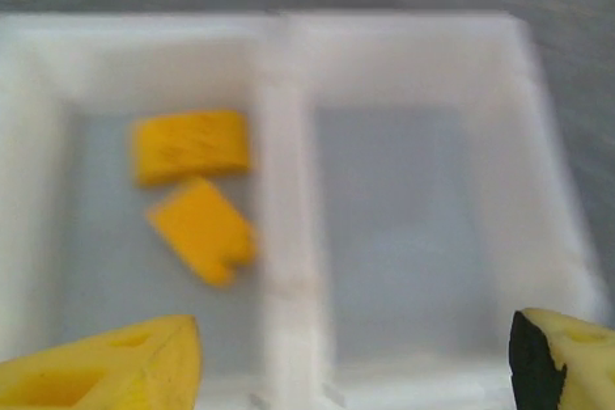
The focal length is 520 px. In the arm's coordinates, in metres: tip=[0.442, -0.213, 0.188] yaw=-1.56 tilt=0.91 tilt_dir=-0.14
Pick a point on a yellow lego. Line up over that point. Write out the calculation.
Yellow lego: at (193, 143)
Going straight down, the gripper lands at: (304, 366)
Offset right in the picture ≈ -0.056 m
Offset up in the picture ≈ 0.108 m
Picture right, in the arm's axes = (cos(yaw), sin(yaw)) = (cos(-1.56), sin(-1.56)) = (0.011, -1.000)
Picture up, in the arm's axes = (-sin(yaw), cos(yaw)) = (1.000, 0.011)
Move = offset right × picture right + offset up × picture up = -0.056 × (0.011, -1.000) + 0.108 × (1.000, 0.011) = (0.107, 0.057) m
Target = tip + move = (0.442, -0.213) + (0.107, 0.057) = (0.549, -0.156) m
Distance to move = √(0.107² + 0.057²) = 0.121 m
Lined up to begin with (within 0.02 m)? 0.121 ≥ 0.02, so no
